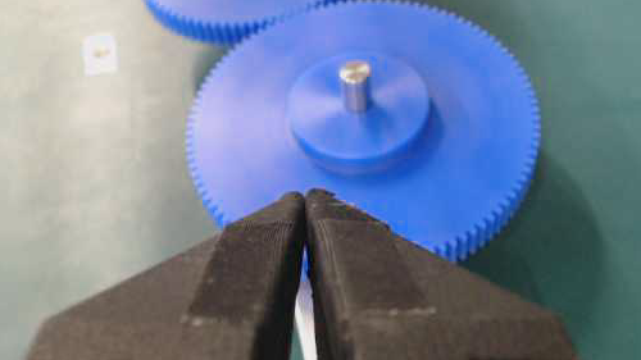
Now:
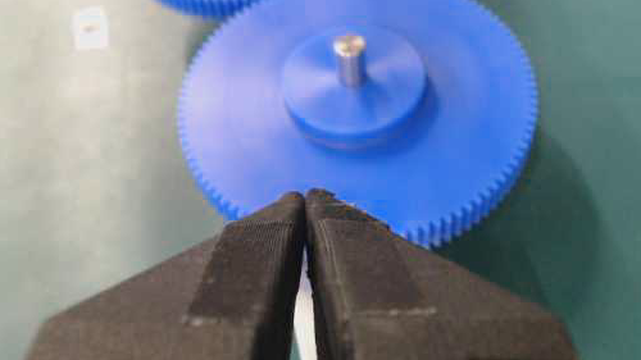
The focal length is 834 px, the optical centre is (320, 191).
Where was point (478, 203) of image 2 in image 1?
[483, 227]
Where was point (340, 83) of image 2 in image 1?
[346, 109]
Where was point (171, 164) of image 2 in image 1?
[179, 188]
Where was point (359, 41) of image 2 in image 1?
[364, 68]
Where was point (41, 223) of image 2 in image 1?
[51, 246]
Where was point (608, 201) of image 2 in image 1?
[611, 223]
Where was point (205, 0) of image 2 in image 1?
[213, 26]
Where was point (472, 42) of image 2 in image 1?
[475, 68]
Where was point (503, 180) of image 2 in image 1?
[506, 204]
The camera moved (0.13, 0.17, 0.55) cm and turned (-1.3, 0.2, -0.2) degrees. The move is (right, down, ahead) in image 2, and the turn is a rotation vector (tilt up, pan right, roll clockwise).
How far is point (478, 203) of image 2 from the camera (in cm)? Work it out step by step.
Same point in image 1: (483, 227)
Lens distortion: small
Without the rotation = (483, 227) rotated by (1.3, -0.2, 0.2) degrees = (480, 209)
Parallax in y = 209 - 203 = 6 px, too small to triangulate
Depth ~ 30.8 cm
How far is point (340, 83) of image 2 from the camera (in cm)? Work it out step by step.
Same point in image 1: (346, 109)
Lens distortion: small
Without the rotation = (346, 109) rotated by (1.3, -0.2, 0.2) degrees = (343, 90)
Parallax in y = 90 - 83 = 7 px, too small to triangulate
Depth ~ 33.5 cm
